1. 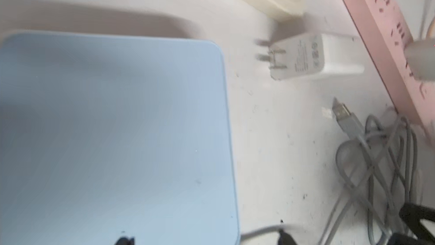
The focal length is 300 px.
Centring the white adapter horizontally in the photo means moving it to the left.
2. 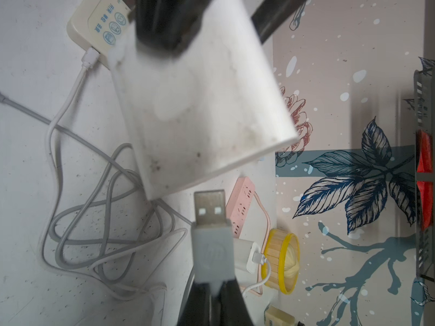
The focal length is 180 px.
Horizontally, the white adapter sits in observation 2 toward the left.
